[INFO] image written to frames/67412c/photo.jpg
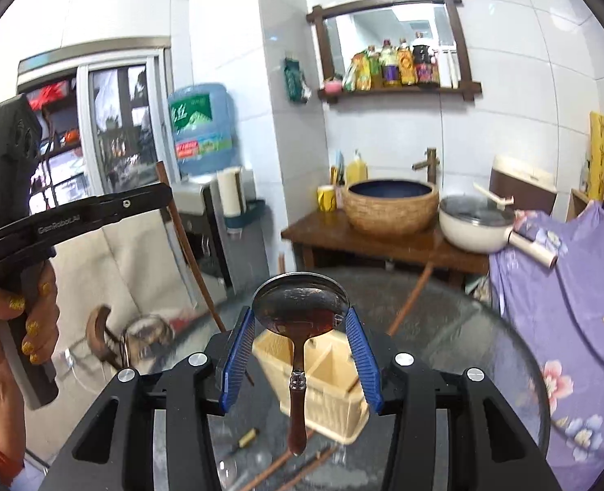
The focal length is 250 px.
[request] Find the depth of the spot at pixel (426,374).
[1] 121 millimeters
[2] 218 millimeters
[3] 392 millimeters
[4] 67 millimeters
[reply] [4] 67 millimeters
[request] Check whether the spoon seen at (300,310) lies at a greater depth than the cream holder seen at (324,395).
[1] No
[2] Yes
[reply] [1] No
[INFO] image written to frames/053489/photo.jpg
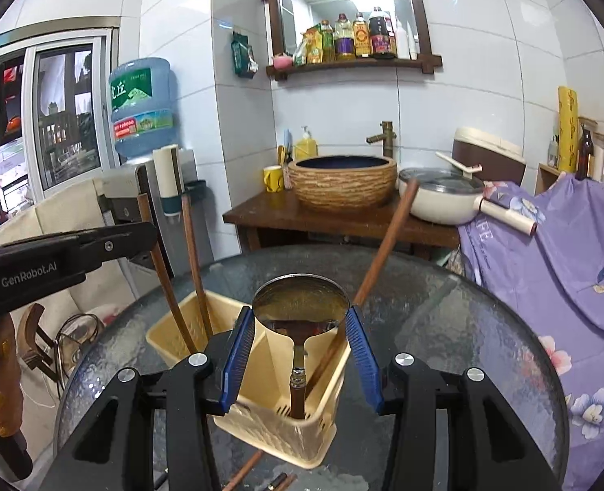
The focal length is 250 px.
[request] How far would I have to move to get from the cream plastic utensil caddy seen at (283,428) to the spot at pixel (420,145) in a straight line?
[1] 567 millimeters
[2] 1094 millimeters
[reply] [2] 1094 millimeters
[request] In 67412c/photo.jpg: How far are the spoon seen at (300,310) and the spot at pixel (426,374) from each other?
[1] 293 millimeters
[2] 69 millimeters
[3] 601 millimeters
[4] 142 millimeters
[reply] [2] 69 millimeters
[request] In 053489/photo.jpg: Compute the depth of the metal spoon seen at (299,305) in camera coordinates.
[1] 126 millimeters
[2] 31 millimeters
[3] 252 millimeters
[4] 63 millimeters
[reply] [1] 126 millimeters
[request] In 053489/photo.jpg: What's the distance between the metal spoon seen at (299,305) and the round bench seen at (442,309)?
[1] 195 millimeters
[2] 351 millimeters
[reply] [2] 351 millimeters
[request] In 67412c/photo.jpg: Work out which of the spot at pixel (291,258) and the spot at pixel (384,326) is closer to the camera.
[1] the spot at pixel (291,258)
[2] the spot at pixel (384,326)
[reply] [2] the spot at pixel (384,326)
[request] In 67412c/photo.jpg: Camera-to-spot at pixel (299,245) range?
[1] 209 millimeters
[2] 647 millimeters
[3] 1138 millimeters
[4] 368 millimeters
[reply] [3] 1138 millimeters
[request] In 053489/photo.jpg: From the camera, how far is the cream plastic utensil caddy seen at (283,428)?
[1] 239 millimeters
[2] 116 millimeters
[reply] [2] 116 millimeters
